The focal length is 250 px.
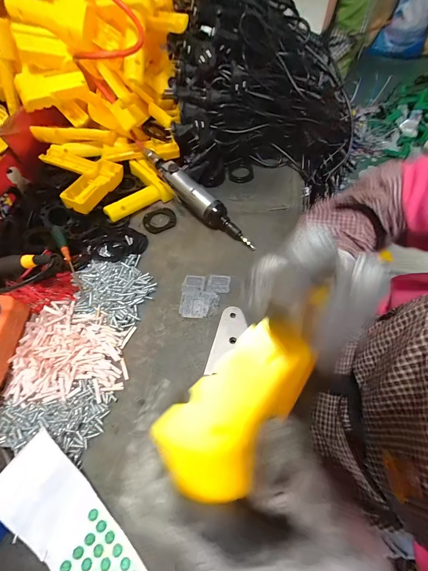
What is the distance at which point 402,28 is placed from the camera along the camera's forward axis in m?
1.794

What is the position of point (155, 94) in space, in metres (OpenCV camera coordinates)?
(-0.116, -0.376, 0.490)

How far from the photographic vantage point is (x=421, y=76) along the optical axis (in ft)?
5.780

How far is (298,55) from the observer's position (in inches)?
18.15

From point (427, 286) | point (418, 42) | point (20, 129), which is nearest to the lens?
point (427, 286)

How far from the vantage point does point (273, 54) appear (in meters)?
0.437

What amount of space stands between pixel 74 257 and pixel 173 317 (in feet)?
0.615

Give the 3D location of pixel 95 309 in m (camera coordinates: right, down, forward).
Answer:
(-0.166, 0.034, 0.348)

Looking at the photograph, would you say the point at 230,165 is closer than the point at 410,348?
No

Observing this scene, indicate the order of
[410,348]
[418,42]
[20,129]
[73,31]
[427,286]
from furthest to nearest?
[418,42]
[20,129]
[73,31]
[427,286]
[410,348]

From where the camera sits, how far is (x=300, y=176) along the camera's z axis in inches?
18.92

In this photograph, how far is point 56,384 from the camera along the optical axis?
0.994ft

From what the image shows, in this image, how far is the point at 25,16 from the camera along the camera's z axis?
403 millimetres

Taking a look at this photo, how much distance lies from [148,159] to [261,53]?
0.269 metres

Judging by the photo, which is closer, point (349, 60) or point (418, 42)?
point (349, 60)

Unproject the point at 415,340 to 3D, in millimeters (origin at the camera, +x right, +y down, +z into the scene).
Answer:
(198, 54, 245)

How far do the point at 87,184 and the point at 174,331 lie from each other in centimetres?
31.9

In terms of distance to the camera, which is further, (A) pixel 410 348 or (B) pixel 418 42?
(B) pixel 418 42

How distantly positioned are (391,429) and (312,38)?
66.9cm

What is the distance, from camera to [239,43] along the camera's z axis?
0.420 m

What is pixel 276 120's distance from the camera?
44.9 centimetres

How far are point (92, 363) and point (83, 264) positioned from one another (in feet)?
0.505

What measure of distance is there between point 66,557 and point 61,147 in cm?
59.1
